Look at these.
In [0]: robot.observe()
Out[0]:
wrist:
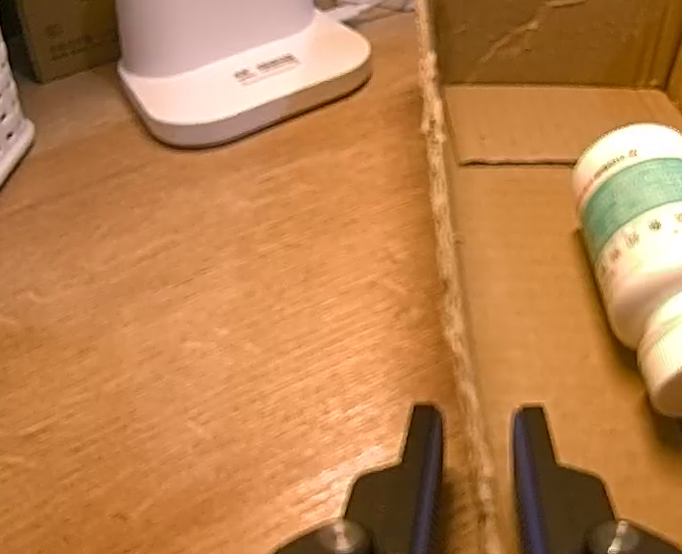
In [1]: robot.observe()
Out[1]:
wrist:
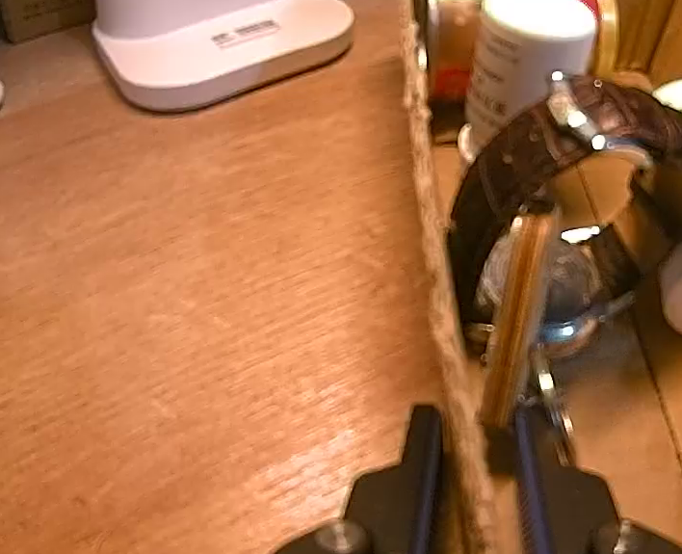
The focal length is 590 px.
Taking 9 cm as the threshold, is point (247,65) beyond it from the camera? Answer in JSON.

{"answer": true}

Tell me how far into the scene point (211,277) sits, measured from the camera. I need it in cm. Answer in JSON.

{"answer_cm": 16.2}

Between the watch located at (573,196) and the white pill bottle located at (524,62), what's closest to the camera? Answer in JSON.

{"answer": "white pill bottle"}

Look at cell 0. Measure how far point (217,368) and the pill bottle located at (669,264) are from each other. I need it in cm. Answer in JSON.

{"answer_cm": 11.9}

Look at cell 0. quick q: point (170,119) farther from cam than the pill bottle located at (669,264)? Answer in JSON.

{"answer": true}

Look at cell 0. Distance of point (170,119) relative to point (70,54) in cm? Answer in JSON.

{"answer_cm": 10.6}

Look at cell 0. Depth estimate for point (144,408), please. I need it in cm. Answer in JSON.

{"answer_cm": 15.0}

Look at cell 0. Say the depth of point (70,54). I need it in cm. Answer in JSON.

{"answer_cm": 26.9}

